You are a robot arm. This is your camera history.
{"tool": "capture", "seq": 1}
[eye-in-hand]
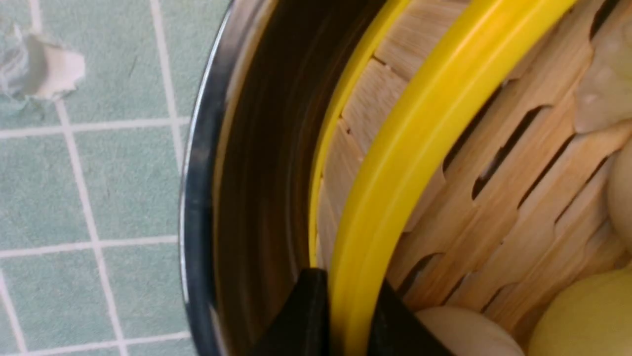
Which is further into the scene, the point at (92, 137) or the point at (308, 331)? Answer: the point at (92, 137)
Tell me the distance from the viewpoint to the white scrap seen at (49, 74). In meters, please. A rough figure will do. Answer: about 0.17 m
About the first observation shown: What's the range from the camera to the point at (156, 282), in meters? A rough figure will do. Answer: about 0.20 m
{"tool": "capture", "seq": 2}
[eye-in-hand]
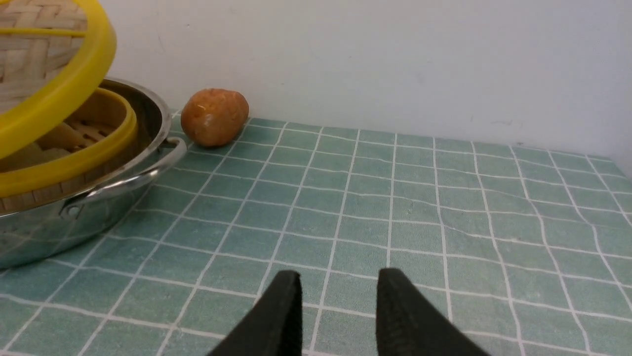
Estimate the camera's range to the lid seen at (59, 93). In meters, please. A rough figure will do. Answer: about 0.30 m
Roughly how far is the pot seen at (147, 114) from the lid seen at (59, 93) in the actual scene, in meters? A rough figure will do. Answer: about 0.15 m
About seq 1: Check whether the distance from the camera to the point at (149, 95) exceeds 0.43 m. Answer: no
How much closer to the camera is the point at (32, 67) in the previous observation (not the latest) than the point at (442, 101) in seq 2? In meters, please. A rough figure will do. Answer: 0.40 m
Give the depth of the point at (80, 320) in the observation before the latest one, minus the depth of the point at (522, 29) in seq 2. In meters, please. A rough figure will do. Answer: -0.31 m
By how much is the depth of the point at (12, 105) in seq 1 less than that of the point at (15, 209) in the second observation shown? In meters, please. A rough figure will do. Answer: 0.13 m
